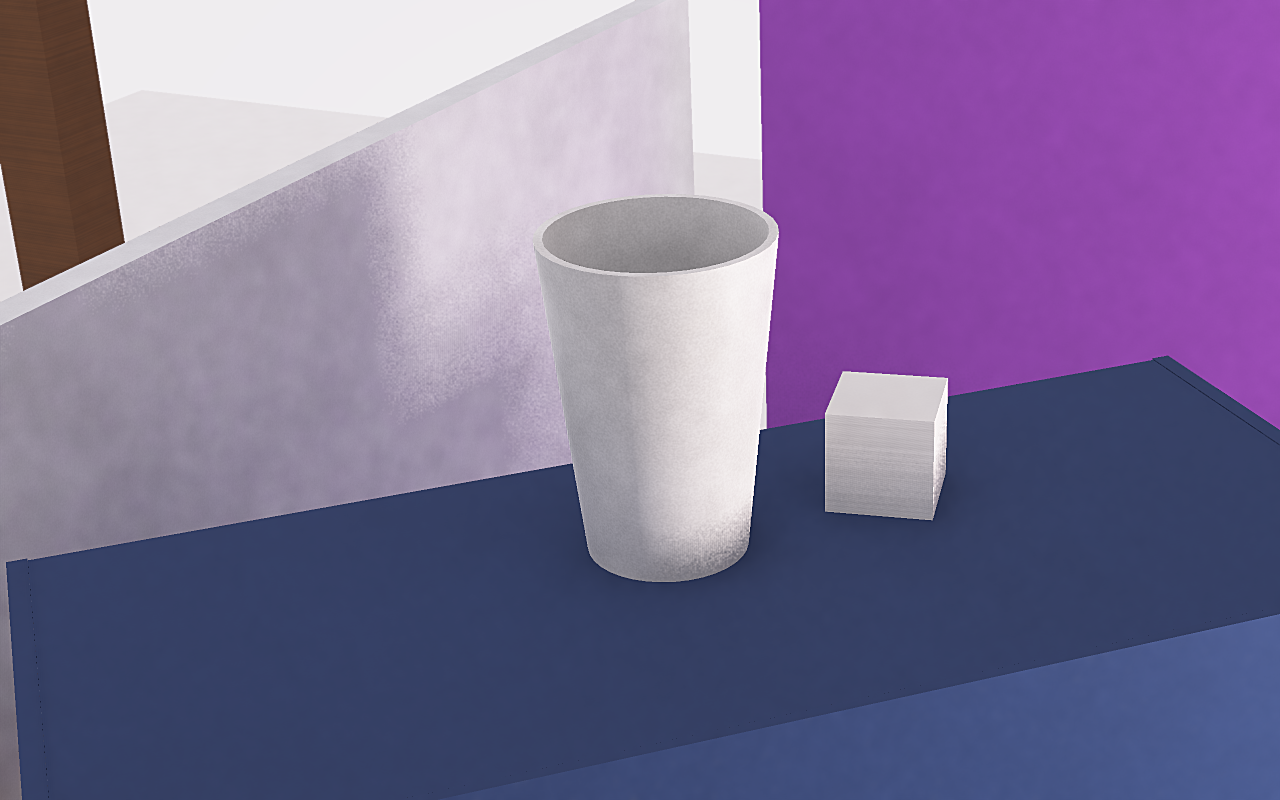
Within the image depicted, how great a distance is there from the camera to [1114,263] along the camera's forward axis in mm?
1261

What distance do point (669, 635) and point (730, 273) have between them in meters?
0.116

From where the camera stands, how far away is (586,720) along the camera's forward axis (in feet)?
1.925

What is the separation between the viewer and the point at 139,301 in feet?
2.975

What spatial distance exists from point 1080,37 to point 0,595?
2.354ft

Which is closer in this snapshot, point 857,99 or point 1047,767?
point 1047,767

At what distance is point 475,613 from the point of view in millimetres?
646

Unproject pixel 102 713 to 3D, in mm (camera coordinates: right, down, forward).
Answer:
(-162, 94, 601)

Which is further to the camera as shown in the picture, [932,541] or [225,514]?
[225,514]

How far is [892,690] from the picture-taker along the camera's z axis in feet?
1.950

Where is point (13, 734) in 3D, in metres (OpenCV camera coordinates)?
(-0.275, 0.147, 0.877)

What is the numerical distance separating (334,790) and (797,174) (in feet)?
2.776

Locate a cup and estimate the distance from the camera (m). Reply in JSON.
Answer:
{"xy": [661, 373], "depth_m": 0.620}

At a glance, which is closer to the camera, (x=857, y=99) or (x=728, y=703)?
(x=728, y=703)

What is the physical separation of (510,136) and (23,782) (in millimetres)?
667

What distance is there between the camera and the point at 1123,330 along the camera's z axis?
1.275 m

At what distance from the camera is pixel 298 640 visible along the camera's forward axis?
63.6 cm

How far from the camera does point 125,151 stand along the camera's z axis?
607.7 cm
